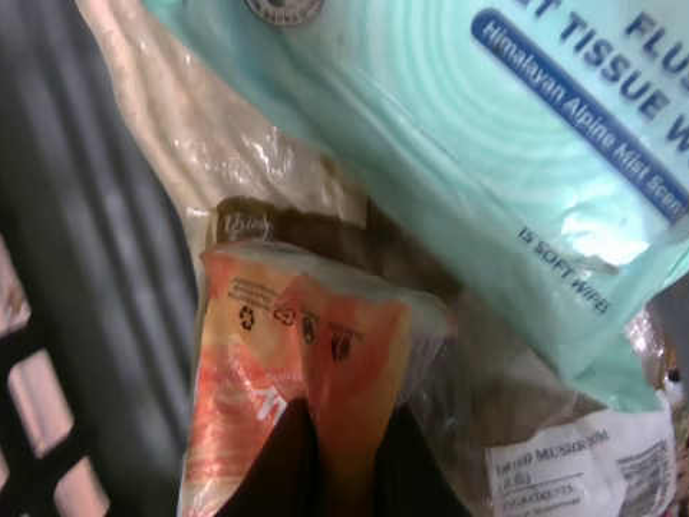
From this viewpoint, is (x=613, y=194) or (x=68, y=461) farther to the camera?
(x=68, y=461)

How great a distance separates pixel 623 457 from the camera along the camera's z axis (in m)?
0.10

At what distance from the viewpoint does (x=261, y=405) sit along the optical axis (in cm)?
8.9

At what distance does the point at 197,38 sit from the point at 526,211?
0.06 m

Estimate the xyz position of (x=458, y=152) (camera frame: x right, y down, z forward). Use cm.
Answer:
(1.8, -1.7, 7.7)

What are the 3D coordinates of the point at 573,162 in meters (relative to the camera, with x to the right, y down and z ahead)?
(0.036, -0.015, 0.075)

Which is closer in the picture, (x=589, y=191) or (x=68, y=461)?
(x=589, y=191)

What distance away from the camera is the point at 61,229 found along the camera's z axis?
0.14 metres

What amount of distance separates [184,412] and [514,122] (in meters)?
0.13

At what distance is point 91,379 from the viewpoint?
0.469ft

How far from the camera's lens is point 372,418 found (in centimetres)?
7.2

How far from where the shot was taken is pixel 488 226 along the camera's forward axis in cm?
8.1

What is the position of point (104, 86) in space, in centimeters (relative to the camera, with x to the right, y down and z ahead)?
(-7.1, -5.1, 13.4)

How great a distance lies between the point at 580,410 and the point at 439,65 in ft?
0.25

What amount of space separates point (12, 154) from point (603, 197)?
0.501 feet

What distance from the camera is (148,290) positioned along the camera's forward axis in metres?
0.14

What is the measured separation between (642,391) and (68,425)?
0.15 metres

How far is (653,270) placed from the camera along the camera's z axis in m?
0.08

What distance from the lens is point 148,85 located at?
0.338 feet

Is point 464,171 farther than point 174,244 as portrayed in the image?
No

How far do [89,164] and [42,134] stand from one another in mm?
17

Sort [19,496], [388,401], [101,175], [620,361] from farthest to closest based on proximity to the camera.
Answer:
[101,175] → [19,496] → [620,361] → [388,401]

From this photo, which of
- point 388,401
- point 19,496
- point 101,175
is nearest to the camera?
point 388,401
